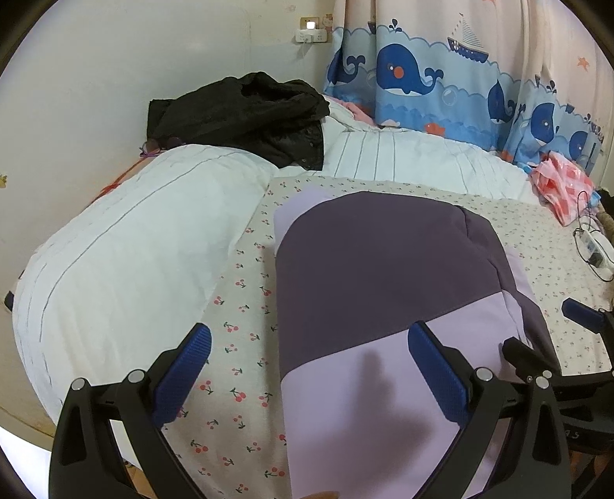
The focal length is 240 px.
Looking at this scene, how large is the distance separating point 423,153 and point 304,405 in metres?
0.831

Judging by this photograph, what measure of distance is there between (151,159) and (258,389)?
554 millimetres

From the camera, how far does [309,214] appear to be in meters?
0.259

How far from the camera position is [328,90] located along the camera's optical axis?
92.4 cm

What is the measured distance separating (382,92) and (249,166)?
0.690 meters

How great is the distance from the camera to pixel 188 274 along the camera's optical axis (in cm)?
28.6

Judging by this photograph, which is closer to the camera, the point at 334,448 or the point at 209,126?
the point at 334,448

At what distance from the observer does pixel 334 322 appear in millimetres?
168

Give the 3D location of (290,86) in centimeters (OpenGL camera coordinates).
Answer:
(-4.8, 48.1, -59.5)

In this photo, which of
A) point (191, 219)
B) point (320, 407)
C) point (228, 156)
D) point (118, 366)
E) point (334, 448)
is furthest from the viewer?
point (228, 156)

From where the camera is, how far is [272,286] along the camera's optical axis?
34.2 centimetres

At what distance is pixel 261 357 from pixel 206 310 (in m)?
0.096

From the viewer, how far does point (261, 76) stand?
1.968 ft

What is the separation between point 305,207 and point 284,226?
34mm

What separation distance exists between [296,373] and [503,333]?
6.27 inches

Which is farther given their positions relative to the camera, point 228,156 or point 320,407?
point 228,156

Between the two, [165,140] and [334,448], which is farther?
[165,140]

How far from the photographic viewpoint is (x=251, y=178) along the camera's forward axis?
1.604ft

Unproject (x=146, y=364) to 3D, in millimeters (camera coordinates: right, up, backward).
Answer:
(-171, -120, -193)

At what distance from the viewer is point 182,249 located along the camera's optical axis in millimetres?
294

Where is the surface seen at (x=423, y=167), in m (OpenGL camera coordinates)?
(0.367, 0.260, -0.667)

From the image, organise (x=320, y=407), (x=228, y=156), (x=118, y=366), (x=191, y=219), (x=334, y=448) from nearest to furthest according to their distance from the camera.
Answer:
(x=334, y=448) → (x=320, y=407) → (x=118, y=366) → (x=191, y=219) → (x=228, y=156)

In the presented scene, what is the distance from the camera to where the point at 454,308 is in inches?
5.66
